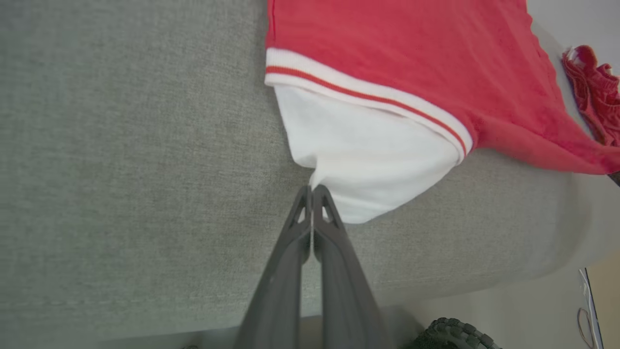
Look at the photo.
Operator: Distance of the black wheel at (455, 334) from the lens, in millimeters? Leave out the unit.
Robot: 426
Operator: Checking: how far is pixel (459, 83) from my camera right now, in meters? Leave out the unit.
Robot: 0.19
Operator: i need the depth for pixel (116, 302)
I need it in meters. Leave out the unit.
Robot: 0.11
